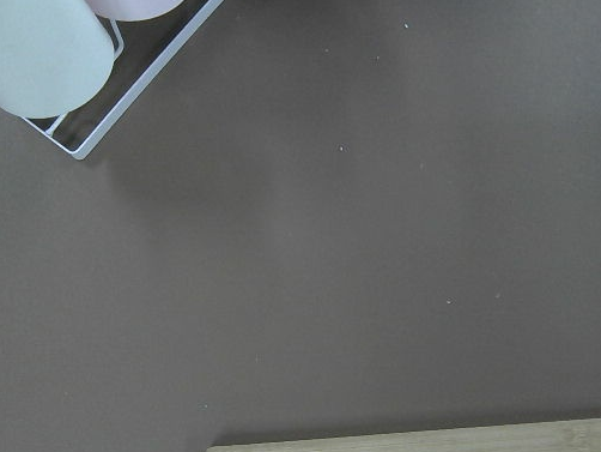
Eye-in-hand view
(1) the depth at the surface at (599, 115)?
Solution: Depth: 16.6 inches.
(2) What's the range from the camera to the surface at (493, 295)?
Solution: The depth is 15.4 inches.
(3) The surface at (237, 299) is how far from the camera?
Solution: Close to 15.1 inches.
(4) i need the depth for the surface at (193, 168)
Solution: Close to 15.8 inches.
(5) Say the depth of the surface at (424, 116).
Solution: Estimated at 16.3 inches.
(6) How far is the surface at (78, 398) from where the picture was taken?
Solution: It's 14.5 inches away.
(7) Where along the depth axis is the surface at (99, 218), counting from the camera?
Solution: The camera is 15.4 inches from the surface at (99, 218).
(8) The surface at (99, 218) is how far from the surface at (493, 295)?
Solution: Best guess: 11.1 inches.
